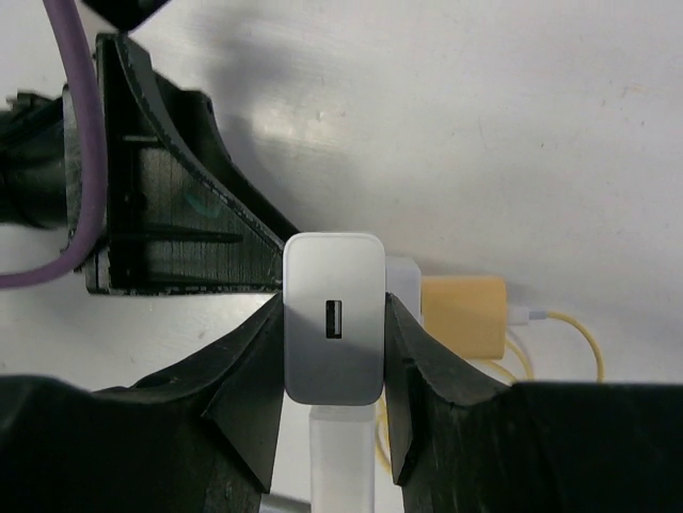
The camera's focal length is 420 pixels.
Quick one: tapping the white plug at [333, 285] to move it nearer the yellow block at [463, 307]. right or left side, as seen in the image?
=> Left.
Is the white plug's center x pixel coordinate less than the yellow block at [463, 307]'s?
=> Yes.
